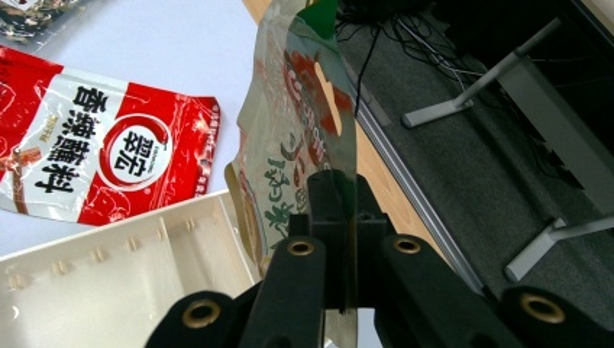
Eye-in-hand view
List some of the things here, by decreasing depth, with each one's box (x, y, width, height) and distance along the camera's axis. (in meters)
- gray metal table leg: [401, 19, 159, 109], 1.508 m
- gray metal table leg: [504, 216, 110, 65], 1.301 m
- red seasoning packet: [0, 46, 220, 179], 0.292 m
- white plastic tray: [0, 191, 258, 157], 0.260 m

